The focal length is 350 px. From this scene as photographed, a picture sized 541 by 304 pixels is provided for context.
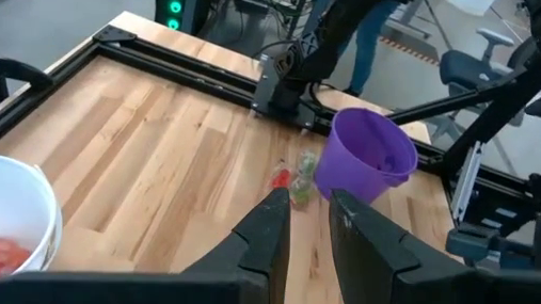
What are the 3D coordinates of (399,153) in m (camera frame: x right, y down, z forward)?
(0.216, 0.002, 0.572)

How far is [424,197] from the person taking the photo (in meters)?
0.65

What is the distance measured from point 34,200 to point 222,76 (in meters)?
0.43

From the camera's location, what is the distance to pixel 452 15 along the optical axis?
4.63 metres

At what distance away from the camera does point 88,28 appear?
219.8cm

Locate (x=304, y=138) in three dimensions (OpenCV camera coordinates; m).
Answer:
(0.067, -0.027, 0.671)

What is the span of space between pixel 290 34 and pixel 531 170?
2163 mm

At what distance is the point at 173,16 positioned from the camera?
6.969 feet

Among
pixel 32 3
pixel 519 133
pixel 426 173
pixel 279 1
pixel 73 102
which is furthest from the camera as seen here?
pixel 519 133

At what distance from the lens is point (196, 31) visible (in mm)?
2068

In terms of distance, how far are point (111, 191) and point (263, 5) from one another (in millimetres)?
2449

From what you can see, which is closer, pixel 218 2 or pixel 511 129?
pixel 218 2

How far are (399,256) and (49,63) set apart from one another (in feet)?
7.33

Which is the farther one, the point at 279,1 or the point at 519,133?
the point at 519,133

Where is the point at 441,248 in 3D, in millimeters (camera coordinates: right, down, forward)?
(289, 163, 576)

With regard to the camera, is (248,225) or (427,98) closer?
(248,225)

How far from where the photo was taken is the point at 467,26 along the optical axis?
4.51 m

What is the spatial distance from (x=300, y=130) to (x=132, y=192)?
0.34 meters

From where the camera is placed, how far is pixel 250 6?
2.60 m

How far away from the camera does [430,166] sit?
0.71 metres

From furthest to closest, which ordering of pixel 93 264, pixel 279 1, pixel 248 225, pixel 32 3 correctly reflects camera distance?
pixel 279 1, pixel 32 3, pixel 93 264, pixel 248 225

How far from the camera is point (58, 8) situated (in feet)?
7.39

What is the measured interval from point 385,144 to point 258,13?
7.599 feet
